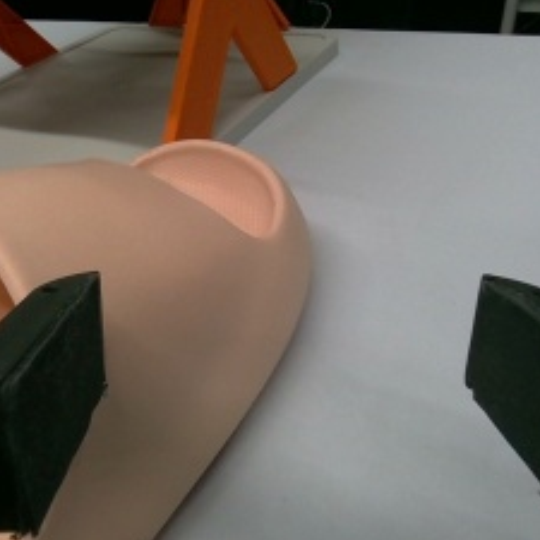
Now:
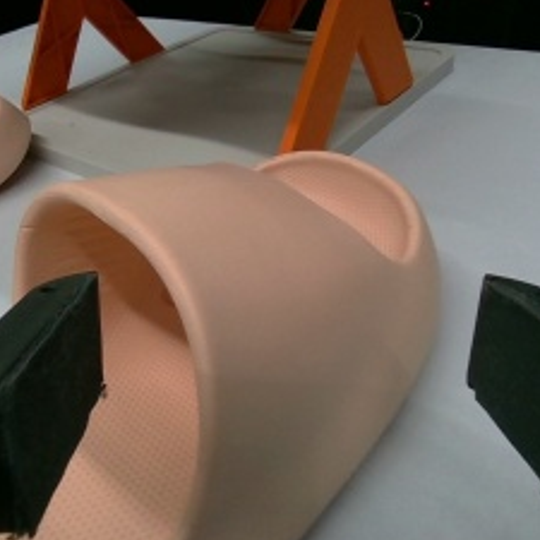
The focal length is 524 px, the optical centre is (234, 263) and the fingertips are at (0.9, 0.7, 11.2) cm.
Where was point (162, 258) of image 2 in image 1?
out of view
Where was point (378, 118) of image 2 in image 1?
[264, 104]
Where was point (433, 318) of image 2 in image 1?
[301, 287]
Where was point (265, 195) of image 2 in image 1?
[121, 186]
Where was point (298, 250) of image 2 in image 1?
[151, 236]
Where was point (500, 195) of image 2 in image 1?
[377, 168]
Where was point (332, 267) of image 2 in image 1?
[187, 249]
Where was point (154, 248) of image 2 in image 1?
out of view
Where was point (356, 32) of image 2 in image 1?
[228, 22]
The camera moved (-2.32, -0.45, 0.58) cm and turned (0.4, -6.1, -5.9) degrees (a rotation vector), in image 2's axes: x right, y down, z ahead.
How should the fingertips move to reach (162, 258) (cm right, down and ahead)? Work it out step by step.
In image 1: out of view, so can't triangulate
Depth ~ 11.2 cm
Right of the camera = (x - centre x) * depth / focal length = (162 - 234) * 11.2 / 524 = -1.5 cm
Down from the camera = (y - centre y) * depth / focal length = (258 - 263) * 11.2 / 524 = -0.1 cm
From the fingertips = (right, down, depth) - fingertips = (-1.5, -0.1, 11.2) - (0.9, 0.7, 11.2) = (-2.4, -0.8, 0.0) cm
Between the fingers? maybe
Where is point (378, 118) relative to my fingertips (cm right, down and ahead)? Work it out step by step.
In image 1: (264, 104)
Lens distortion: small
Without the rotation = (264, 104) rotated by (-0.4, 6.1, 5.9) degrees = (337, 113)
Parallax in x = 337 - 378 = -41 px
Pixels from centre = 337 - 234 = 103 px
Depth = (focal length * move right - pixels from centre * move ahead) / parallax = (524 * (-2.32) - 103 * 0.58) / (-41) = (-1215.68 - 59.74) / (-41) = -1275.42 / (-41) = 31.1 cm
Right of the camera = (x - centre x) * depth / focal length = (378 - 234) * 31.1 / 524 = 8.5 cm
Down from the camera = (y - centre y) * depth / focal length = (118 - 263) * 31.1 / 524 = -8.6 cm
From the fingertips = (right, down, depth) - fingertips = (8.5, -8.6, 31.1) - (0.9, 0.7, 11.2) = (7.6, -9.3, 19.9) cm
Between the fingers? no
